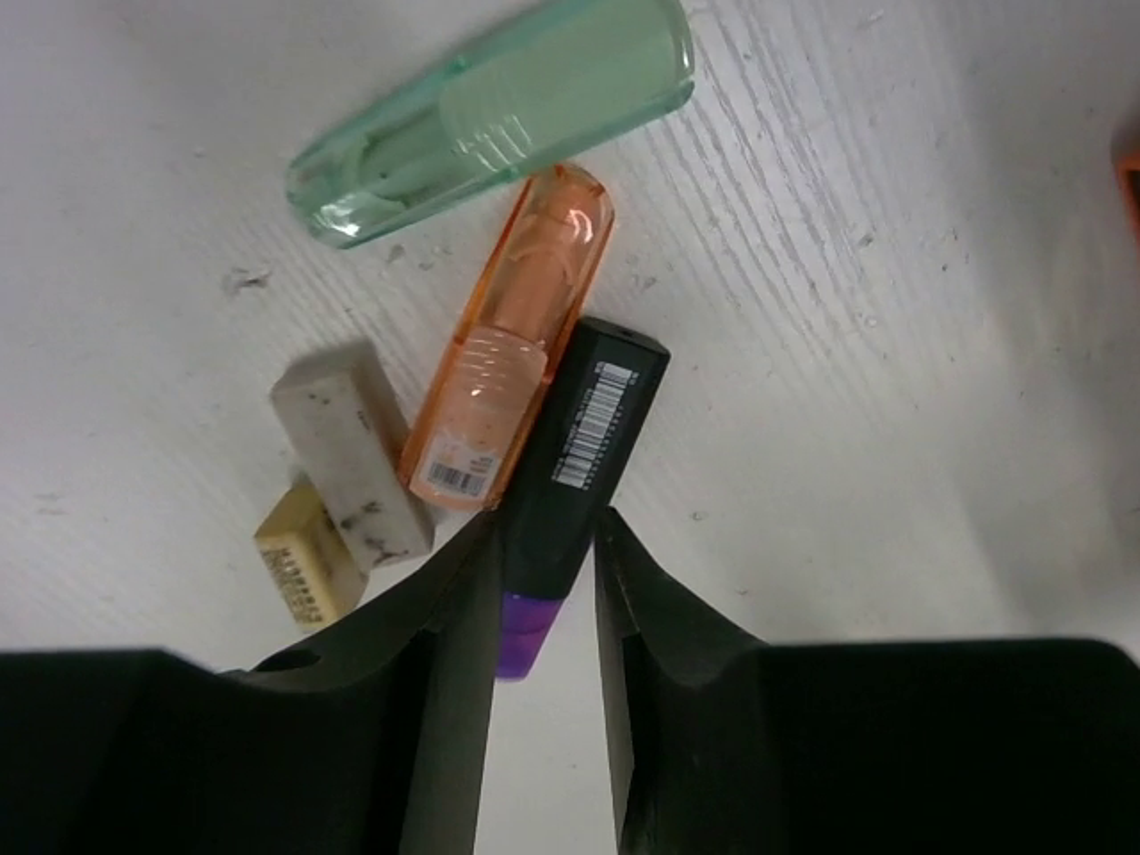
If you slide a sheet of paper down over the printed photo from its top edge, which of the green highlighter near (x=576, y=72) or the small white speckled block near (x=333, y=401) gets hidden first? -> the green highlighter
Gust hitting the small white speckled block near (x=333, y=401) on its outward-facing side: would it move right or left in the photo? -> right
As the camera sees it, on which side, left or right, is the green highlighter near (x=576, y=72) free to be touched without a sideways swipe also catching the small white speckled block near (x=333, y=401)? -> right
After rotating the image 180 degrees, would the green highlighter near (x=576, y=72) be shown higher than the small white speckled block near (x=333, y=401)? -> no
